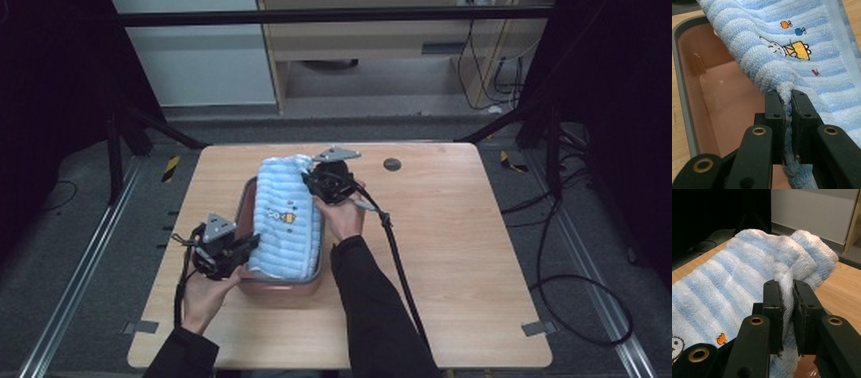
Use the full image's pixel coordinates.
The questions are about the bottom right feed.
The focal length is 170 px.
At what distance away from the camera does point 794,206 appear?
1360mm

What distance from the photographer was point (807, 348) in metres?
0.077

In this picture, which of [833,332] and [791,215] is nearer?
[833,332]

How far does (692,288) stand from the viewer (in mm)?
138

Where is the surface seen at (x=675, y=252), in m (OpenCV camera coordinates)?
(-0.679, -0.233, 1.288)

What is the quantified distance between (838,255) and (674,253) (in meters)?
1.254

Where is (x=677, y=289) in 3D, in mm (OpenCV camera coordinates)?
(-68, 5, 133)

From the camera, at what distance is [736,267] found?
15.6cm

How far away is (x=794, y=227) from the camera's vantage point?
148.6cm

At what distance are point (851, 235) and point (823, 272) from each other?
1.320 m

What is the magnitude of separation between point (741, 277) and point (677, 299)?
50 mm

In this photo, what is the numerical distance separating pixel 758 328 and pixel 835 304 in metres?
0.265

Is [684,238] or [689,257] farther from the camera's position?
[689,257]

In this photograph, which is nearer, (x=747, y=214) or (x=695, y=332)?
(x=695, y=332)

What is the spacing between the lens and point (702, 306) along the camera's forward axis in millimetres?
133

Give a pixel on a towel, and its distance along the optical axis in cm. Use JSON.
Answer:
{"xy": [787, 273], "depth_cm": 10.9}

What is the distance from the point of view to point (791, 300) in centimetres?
9.6

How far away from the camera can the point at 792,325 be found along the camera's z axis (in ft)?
0.310
